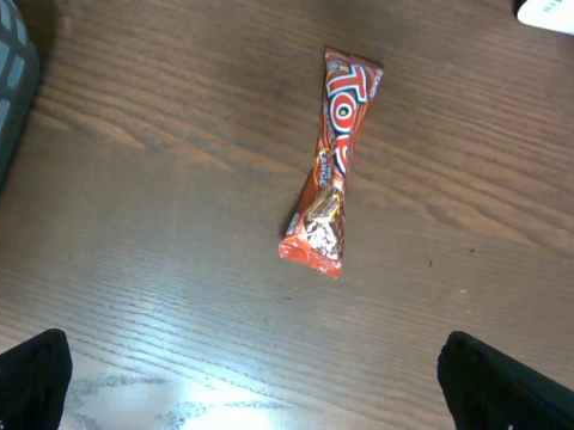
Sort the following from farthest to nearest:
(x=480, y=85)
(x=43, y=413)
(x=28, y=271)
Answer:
(x=480, y=85)
(x=28, y=271)
(x=43, y=413)

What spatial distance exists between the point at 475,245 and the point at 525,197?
0.200ft

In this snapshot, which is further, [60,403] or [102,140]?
[102,140]

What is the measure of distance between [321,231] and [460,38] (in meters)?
0.209

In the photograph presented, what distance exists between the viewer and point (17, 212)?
298mm

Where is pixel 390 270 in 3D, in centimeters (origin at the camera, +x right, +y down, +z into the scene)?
(8.7, 4.7, 33.9)

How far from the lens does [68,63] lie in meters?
0.302

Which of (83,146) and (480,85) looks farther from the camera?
(480,85)

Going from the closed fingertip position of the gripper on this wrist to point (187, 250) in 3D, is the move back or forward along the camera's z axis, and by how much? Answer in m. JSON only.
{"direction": "forward", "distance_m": 0.222}

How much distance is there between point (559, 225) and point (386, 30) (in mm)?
226

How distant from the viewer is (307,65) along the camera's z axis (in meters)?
0.328

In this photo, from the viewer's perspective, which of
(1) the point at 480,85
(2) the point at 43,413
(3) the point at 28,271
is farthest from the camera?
(1) the point at 480,85

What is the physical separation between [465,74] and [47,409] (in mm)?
373

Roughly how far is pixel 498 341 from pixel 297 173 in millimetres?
228

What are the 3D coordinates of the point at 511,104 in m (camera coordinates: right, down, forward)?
(0.192, -0.096, 0.352)

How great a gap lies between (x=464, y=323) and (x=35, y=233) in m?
0.370

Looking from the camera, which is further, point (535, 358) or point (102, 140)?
point (535, 358)

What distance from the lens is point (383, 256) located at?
1.110ft

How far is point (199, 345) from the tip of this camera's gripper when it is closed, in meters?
0.245

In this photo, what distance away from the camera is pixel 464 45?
34.6cm

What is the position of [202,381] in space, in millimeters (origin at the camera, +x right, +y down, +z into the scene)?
(-71, 140, 319)

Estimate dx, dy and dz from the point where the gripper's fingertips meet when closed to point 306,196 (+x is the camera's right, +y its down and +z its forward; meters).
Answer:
(0.025, -0.049, 0.223)

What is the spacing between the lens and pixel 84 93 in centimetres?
30.4

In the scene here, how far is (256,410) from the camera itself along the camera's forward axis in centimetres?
32.5

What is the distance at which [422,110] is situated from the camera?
34.1cm

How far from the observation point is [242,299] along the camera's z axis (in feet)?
1.059

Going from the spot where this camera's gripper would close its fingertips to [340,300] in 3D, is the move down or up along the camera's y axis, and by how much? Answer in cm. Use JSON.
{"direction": "down", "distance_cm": 3.8}
